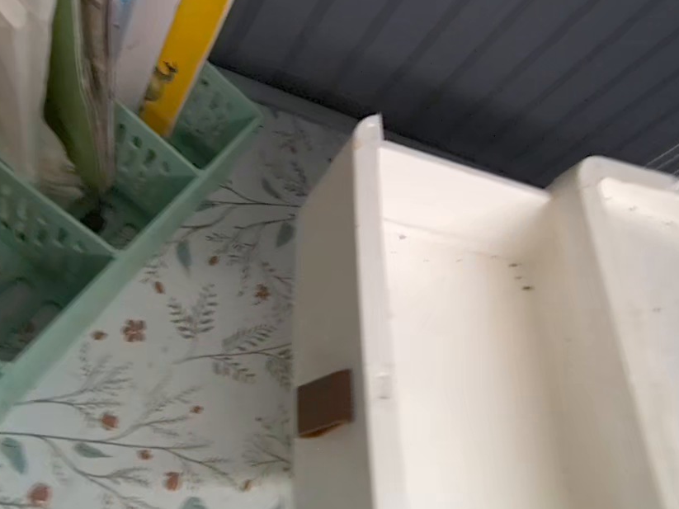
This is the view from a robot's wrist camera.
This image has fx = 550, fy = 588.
Say whether the pulled-out drawer at <467, 355> is located less than 0.2 m from the camera that shot this.
Answer:
no
How far is the spot at pixel <330, 473> from the pulled-out drawer at <467, 355>? A rough figure will do. Reply in plain English.
Answer:
Looks like 0.12 m.
From this vantage point, how far off is the spot at pixel <7, 204>? A rough figure will do. Reply in plain English.
Answer:
Depth: 0.34 m.
From this vantage point, how far off is the spot at pixel <471, 450>? A rough figure will do. Reply in plain English.
Answer:
0.30 m from the camera.
